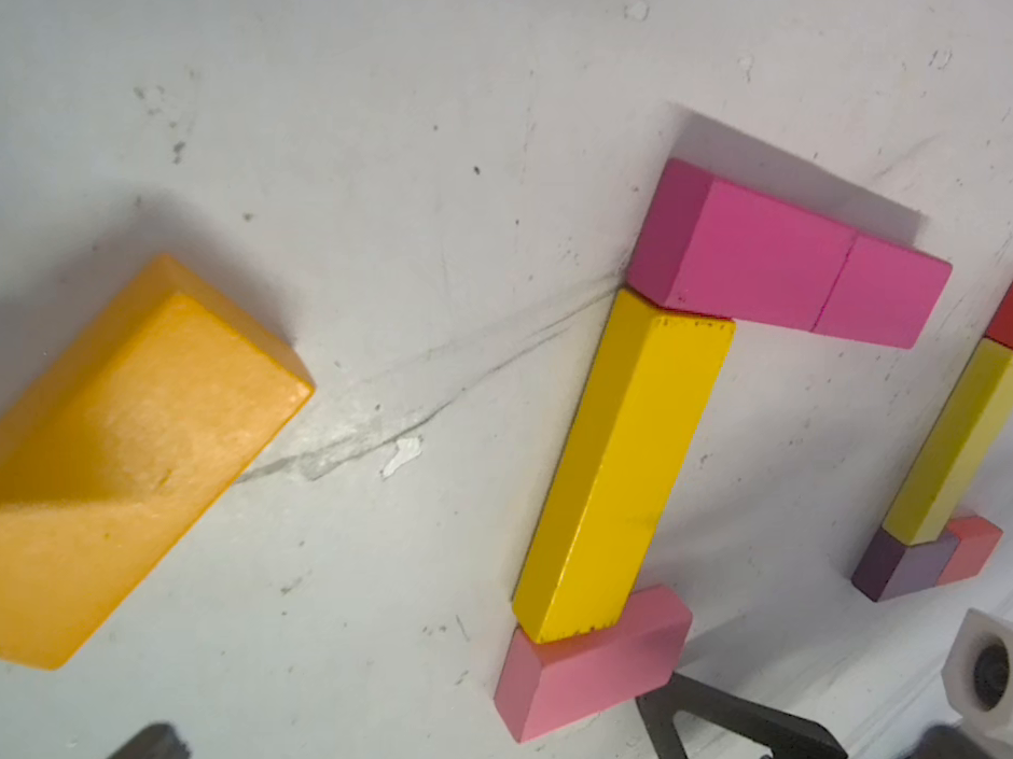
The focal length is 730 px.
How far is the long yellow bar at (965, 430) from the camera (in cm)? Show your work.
Real size ~ 8.8 cm
Edges: (902, 543), (1011, 348)
Size in pixels = sqrt((1011 - 902)**2 + (543 - 348)**2) = 223 px
Distance = focal length * real size / size in pixels = 730 * 8.8 / 223 = 28.8 cm
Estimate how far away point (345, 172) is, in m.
0.121
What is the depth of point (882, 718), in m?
0.469
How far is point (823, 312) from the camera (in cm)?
19.2
